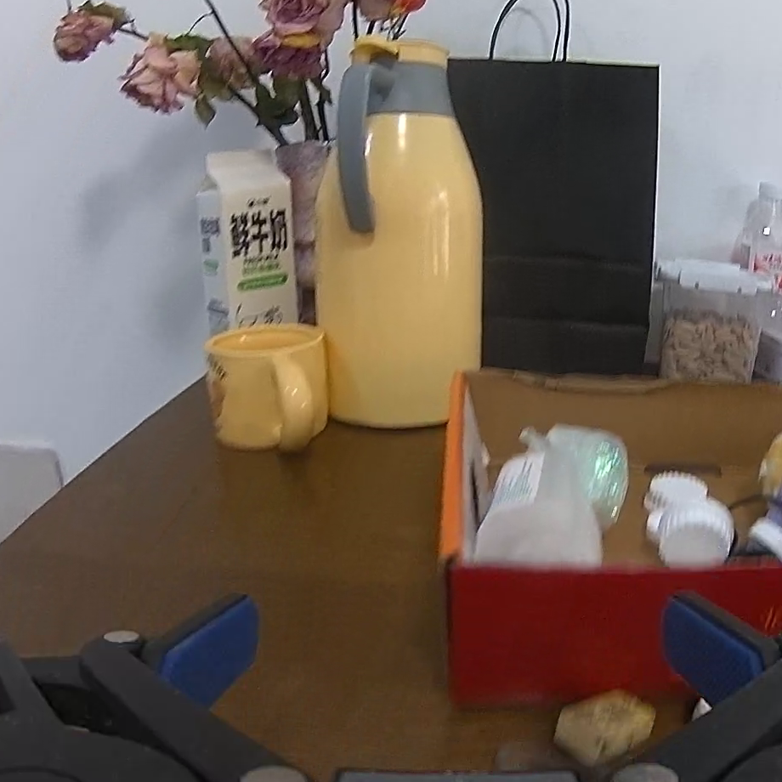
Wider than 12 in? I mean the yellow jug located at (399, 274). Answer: Nope
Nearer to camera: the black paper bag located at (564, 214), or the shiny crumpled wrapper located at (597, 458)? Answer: Should be the shiny crumpled wrapper.
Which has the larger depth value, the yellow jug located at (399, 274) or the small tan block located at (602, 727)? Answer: Looks like the yellow jug.
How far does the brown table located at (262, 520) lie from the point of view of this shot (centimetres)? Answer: Roughly 37.2 cm from the viewpoint.
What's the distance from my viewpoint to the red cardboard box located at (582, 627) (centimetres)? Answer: Looks like 21.4 cm.
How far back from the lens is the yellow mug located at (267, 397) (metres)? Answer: 0.448 m or so.
